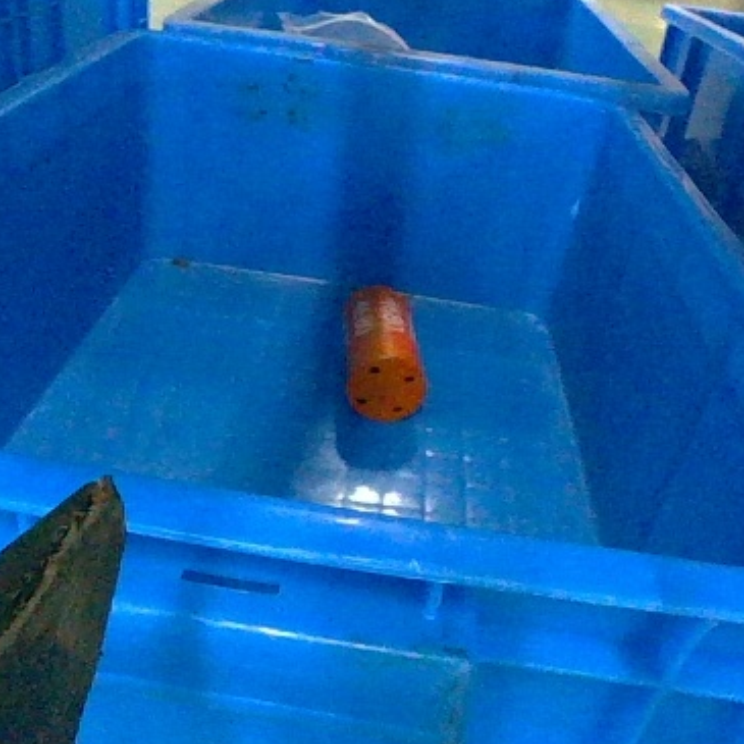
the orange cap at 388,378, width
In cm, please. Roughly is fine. 4 centimetres
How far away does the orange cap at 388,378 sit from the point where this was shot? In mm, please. 455 millimetres
